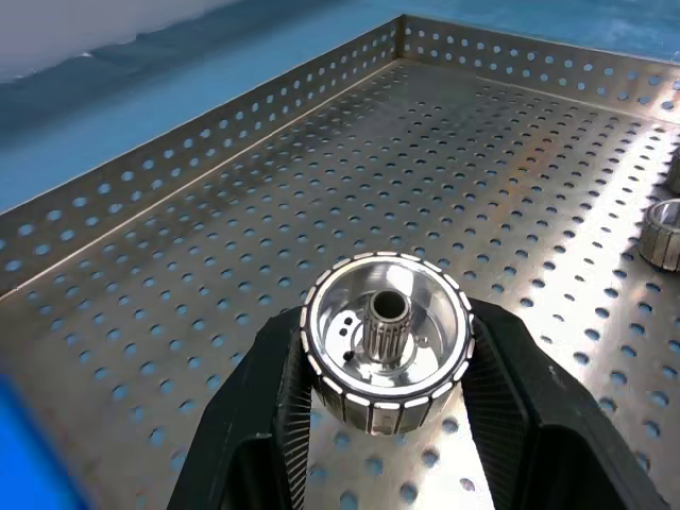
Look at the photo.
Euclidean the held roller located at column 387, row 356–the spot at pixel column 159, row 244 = 8.8 inches
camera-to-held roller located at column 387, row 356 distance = 3.4 inches
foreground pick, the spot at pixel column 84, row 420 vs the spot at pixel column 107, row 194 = The spot at pixel column 84, row 420
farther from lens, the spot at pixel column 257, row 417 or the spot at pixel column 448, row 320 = The spot at pixel column 448, row 320
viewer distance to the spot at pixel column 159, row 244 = 10.5 inches
